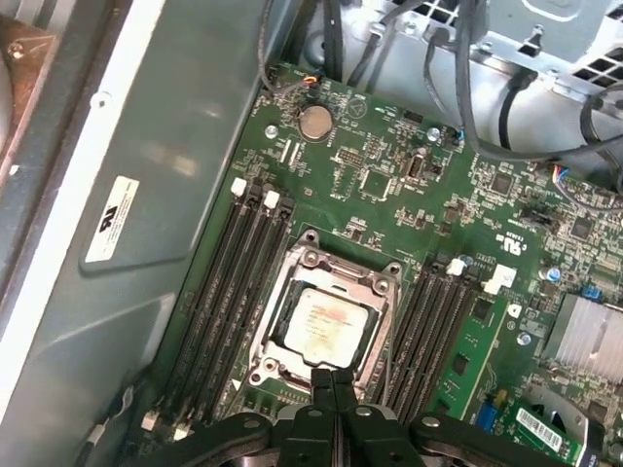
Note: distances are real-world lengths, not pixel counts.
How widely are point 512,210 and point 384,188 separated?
3.23 inches

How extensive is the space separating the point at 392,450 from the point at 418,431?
1.6 centimetres

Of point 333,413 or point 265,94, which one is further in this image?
point 265,94

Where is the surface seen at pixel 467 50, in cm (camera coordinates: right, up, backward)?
(7.3, 8.7, -17.7)

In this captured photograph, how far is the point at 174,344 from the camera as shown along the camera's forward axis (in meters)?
0.240

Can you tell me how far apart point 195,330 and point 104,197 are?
0.455ft

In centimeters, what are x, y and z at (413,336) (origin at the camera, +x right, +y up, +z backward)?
(6.4, -6.1, -23.8)

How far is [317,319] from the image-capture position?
23.2cm

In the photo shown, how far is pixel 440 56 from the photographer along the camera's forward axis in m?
0.255

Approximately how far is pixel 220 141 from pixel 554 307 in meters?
0.228

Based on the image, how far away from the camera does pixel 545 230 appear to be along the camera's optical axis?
24.2cm

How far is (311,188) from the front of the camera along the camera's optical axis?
9.46 inches

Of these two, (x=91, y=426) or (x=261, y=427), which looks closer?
(x=261, y=427)

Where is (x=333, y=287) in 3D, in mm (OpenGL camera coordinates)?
(15, -30, -234)

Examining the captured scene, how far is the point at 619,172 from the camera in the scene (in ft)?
0.772

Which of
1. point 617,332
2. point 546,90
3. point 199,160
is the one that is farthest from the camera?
point 546,90

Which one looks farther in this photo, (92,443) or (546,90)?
(546,90)

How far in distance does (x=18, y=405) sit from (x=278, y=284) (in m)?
0.141

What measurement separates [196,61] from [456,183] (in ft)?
0.553

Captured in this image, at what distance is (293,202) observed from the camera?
0.222m

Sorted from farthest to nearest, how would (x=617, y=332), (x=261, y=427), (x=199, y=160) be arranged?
(x=617, y=332)
(x=199, y=160)
(x=261, y=427)

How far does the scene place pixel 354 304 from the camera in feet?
0.768

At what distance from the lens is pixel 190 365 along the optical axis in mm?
238
